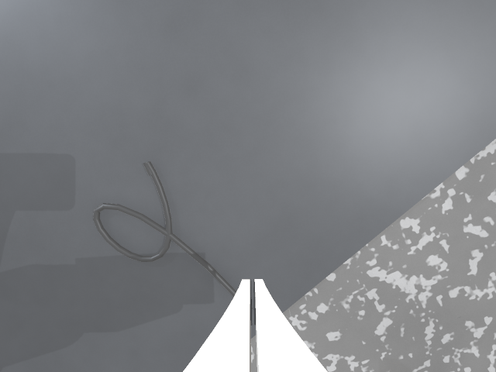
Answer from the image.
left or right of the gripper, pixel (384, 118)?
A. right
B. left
A
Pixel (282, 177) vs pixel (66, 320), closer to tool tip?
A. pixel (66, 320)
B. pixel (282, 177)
B
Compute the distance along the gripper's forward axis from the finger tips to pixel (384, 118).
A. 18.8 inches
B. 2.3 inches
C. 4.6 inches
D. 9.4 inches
B
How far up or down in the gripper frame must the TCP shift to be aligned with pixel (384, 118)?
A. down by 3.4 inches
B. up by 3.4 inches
B
